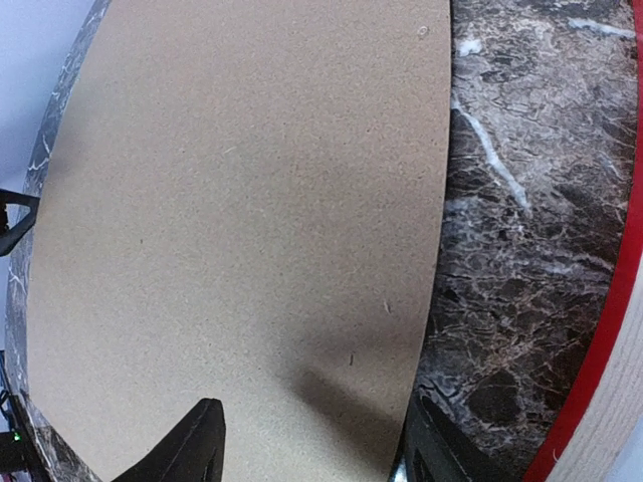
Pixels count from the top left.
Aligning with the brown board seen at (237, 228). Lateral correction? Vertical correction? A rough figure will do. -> 3 cm to the left / 4 cm up
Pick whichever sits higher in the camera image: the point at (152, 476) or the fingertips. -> The fingertips
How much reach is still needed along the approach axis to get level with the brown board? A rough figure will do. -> About 6 cm
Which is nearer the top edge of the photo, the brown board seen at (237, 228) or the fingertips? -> The brown board seen at (237, 228)
